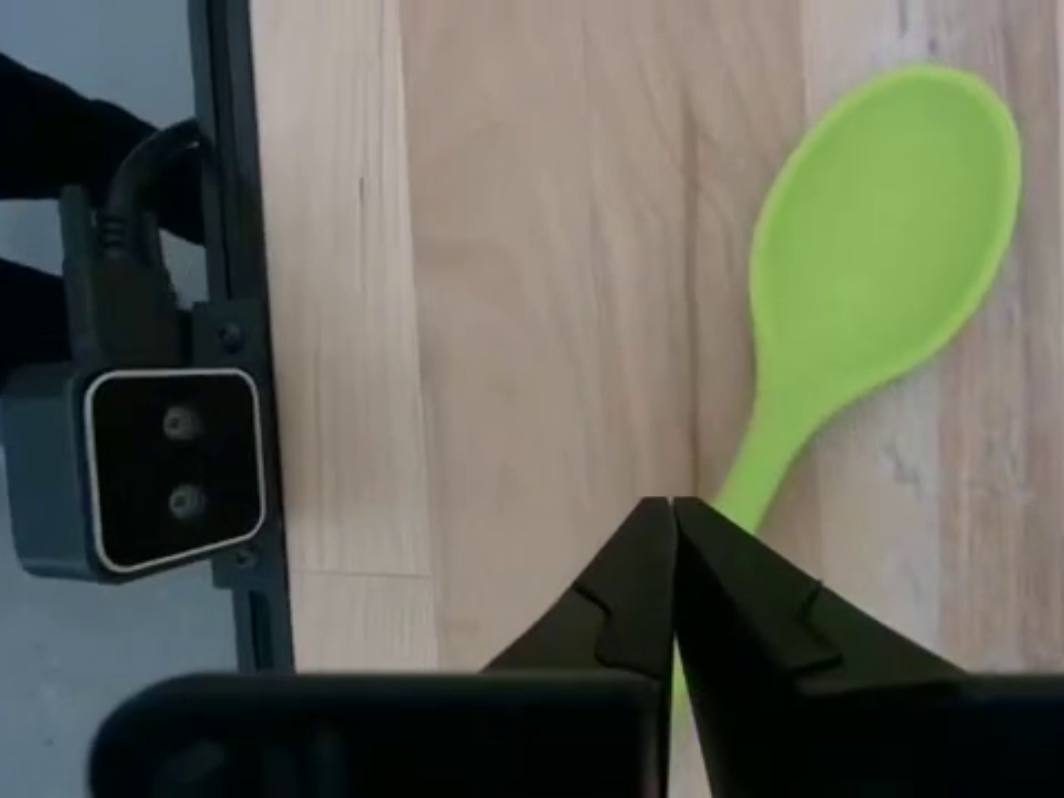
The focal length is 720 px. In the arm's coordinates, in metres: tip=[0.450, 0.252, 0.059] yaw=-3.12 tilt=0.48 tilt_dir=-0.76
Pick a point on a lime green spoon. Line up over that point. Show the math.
Lime green spoon: at (883, 222)
Where the gripper would land: (722, 486)
Error right in the picture ~ 0.031 m
Error up in the picture ~ 0.053 m
Picture right, in the arm's axes = (cos(yaw), sin(yaw)) = (cos(-3.12), sin(-3.12)) = (-1.000, -0.022)
Picture up, in the arm's axes = (-sin(yaw), cos(yaw)) = (0.022, -1.000)
Move = error right * picture right + error up * picture up = 0.031 * (-1.000, -0.022) + 0.053 * (0.022, -1.000) = (-0.030, -0.054) m
Target = tip + move = (0.450, 0.252) + (-0.030, -0.054) = (0.420, 0.198) m
Length of the move = sqrt((-0.030)**2 + (-0.054)**2) = 0.062 m
Lined up to begin with (within 0.02 m)? 0.062 >= 0.02, so no
